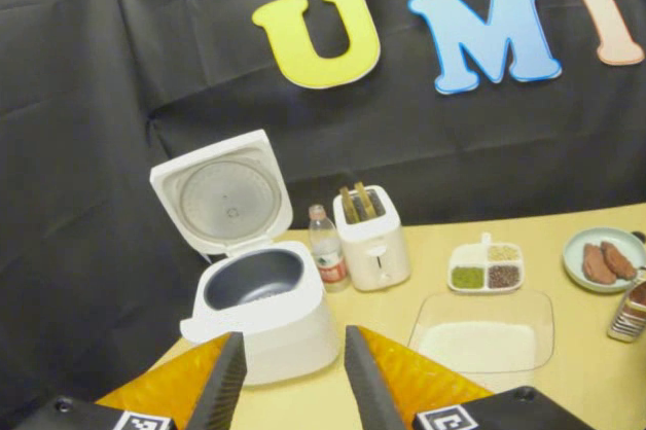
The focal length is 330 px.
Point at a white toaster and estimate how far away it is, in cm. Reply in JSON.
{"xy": [370, 240], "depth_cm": 67.5}
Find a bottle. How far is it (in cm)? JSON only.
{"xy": [328, 249], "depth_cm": 74.3}
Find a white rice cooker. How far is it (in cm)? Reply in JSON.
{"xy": [268, 316], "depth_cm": 48.0}
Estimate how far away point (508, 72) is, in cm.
68.8
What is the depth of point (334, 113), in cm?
97.7
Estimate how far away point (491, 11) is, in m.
0.629
